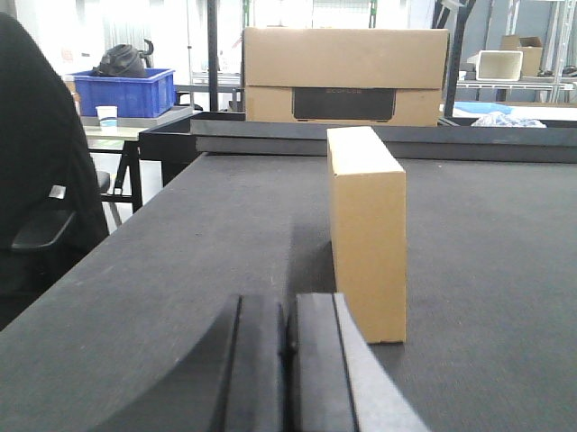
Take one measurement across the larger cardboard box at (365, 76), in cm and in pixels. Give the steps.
True span ~ 47.3 cm
Opposite edges: (243, 75), (443, 78)
Span in the image = sqrt((443 - 243)**2 + (78 - 75)**2) = 200 px
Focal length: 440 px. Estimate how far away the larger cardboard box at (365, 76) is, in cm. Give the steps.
Depth = focal length * true span / span in the image = 440 * 47.3 / 200 = 104.1 cm
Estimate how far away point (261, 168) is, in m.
0.968
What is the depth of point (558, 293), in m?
0.465
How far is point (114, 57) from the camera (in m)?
1.902
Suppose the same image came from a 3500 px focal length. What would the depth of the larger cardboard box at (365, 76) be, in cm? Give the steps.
Depth = focal length * true span / span in the image = 3500 * 47.3 / 200 = 827.8 cm
